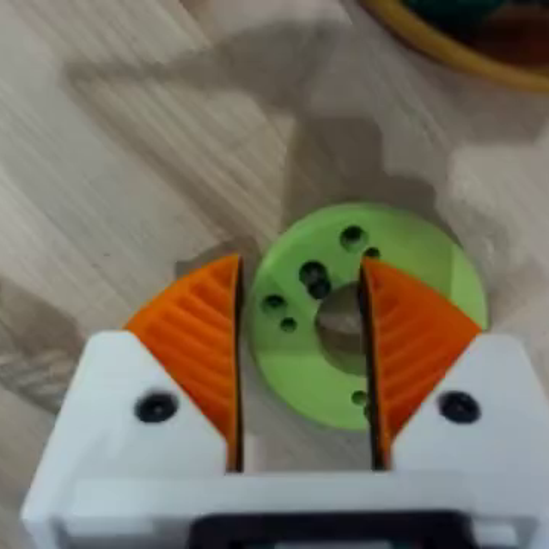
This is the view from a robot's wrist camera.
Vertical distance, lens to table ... 0.21 meters.
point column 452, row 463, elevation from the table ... 0.13 meters.
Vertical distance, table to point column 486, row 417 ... 0.12 meters.
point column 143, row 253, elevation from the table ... 0.00 meters.
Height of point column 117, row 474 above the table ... 0.13 meters.
